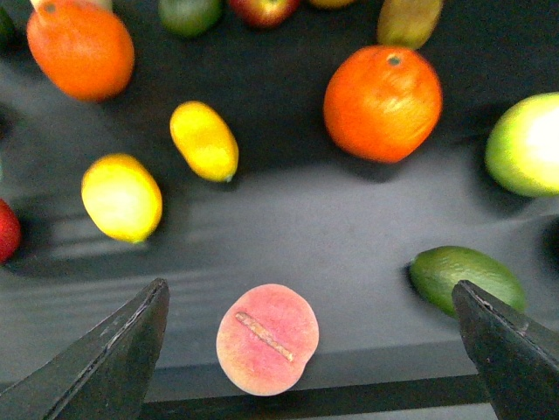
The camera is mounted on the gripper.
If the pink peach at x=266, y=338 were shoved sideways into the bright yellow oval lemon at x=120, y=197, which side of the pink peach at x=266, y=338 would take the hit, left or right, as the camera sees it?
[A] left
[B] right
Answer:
A
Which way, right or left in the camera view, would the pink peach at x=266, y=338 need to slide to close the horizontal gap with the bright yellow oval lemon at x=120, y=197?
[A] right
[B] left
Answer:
B
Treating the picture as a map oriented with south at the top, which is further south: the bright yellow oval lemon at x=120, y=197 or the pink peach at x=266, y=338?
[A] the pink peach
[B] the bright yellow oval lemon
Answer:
B
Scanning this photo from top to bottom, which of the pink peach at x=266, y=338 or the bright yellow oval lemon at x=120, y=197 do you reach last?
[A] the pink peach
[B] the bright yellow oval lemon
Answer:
A
